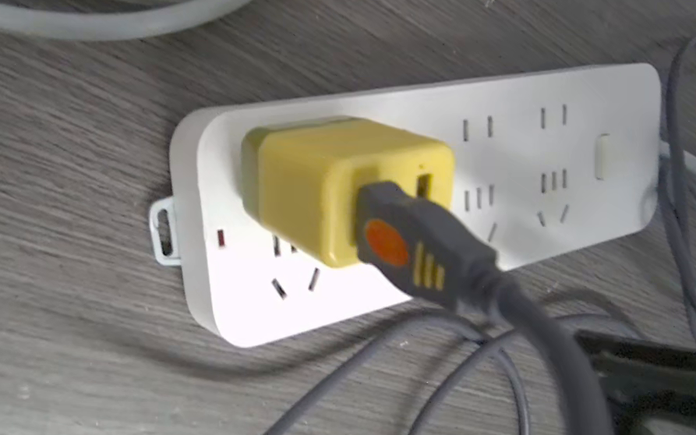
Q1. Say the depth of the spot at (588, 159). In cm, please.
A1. 25.6

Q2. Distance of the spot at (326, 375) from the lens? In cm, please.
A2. 22.2

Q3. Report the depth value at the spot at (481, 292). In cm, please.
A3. 9.5

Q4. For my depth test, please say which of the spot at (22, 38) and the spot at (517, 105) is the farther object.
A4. spot at (517, 105)

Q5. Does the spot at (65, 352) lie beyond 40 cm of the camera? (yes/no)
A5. no

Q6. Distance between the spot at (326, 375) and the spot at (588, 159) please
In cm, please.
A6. 14.2

